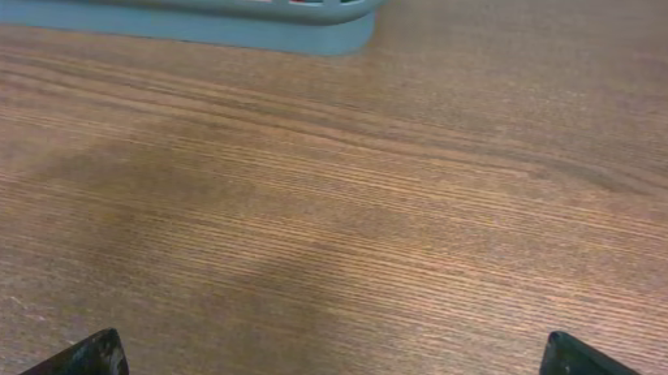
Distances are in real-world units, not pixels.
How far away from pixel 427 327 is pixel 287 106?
161 millimetres

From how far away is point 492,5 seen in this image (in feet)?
1.159

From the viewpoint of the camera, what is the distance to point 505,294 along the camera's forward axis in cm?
20.6

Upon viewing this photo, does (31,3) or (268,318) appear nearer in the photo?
(268,318)

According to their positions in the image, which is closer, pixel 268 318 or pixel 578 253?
pixel 268 318

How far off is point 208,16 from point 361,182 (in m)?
0.159

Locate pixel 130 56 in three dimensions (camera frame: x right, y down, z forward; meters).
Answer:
(-0.143, -0.092, 0.299)

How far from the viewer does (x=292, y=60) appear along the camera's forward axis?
0.303 m

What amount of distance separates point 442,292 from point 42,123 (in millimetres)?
256

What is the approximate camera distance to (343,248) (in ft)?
0.716

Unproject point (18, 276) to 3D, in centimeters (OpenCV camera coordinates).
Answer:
(-15.3, 4.3, 20.3)

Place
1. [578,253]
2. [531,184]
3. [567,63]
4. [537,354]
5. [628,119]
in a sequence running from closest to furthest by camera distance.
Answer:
1. [537,354]
2. [578,253]
3. [531,184]
4. [628,119]
5. [567,63]

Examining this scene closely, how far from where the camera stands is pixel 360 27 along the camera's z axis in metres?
0.298

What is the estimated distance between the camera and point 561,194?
0.243 metres

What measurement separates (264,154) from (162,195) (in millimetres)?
62

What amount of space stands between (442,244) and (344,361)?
79 millimetres

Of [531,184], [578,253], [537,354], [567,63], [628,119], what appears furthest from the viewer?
[567,63]

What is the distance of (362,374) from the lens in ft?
0.600

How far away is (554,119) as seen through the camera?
0.278m

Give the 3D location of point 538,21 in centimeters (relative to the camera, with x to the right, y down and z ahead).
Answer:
(16.5, -13.4, 34.2)

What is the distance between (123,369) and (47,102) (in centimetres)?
24.3

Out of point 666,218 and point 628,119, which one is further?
point 628,119

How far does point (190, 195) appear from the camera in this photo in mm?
233
